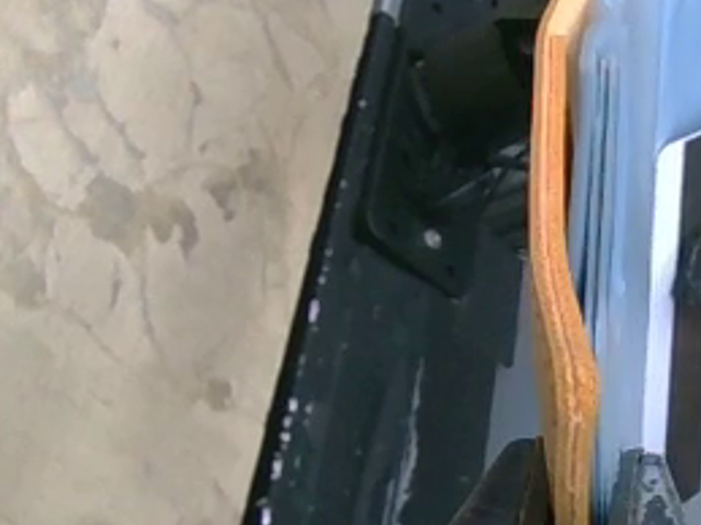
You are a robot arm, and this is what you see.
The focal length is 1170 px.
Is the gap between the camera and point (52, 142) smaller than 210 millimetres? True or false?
False.
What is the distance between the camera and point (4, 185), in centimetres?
41.6 centimetres.
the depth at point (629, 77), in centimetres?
14.5 centimetres.
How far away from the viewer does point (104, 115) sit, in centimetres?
45.5 centimetres.
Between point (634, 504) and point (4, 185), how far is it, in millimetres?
337 millimetres.
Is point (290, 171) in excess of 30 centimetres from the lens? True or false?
True.
